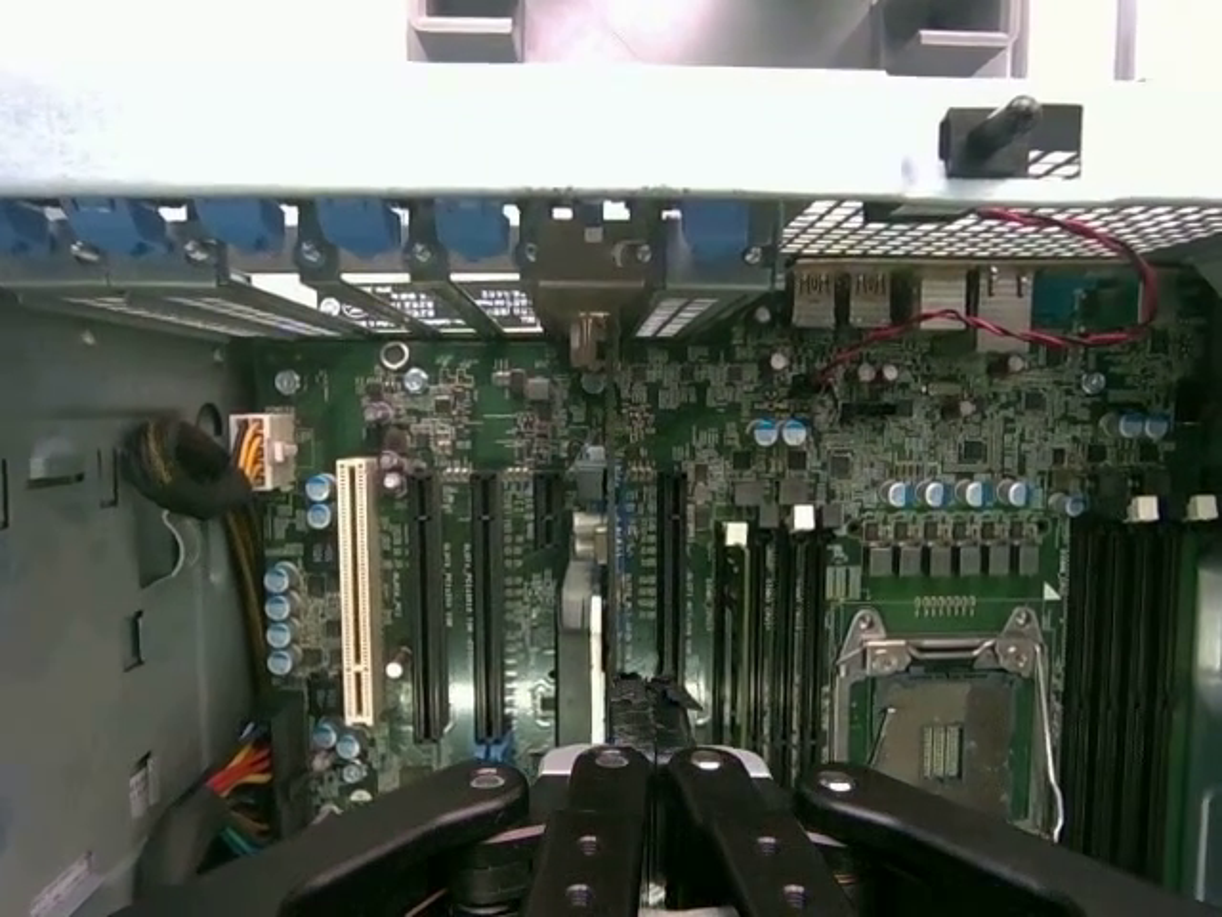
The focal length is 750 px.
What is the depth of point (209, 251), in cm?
13.6
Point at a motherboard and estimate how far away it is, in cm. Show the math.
Pixel: (833, 553)
Endpoints: (266, 590), (1073, 556)
Span in pixels = √((1073 - 266)² + (590 - 556)²) = 808 px
True span ≈ 27.3 cm
Depth = focal length × true span / span in pixels = 750 × 27.3 / 808 = 25.3 cm
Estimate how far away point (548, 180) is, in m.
0.10
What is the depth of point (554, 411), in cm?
25.0
